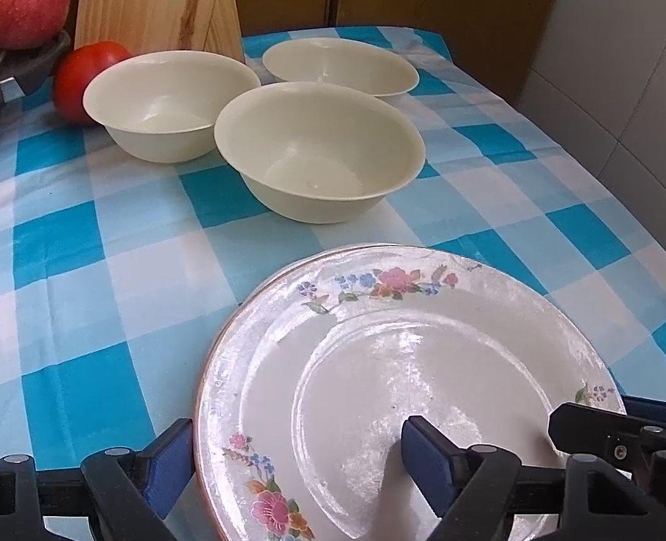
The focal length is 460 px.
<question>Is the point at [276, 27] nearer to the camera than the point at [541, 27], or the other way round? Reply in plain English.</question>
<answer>For the point at [541, 27] versus the point at [276, 27], closer to the camera is the point at [276, 27].</answer>
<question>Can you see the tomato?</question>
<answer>Yep</answer>
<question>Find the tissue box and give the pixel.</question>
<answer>I can't find the tissue box in this picture.</answer>
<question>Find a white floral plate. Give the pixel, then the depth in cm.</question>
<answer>[406, 393], 17.2 cm</answer>
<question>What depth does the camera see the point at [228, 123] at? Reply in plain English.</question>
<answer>Looking through the camera, the point at [228, 123] is about 24.9 cm away.</answer>
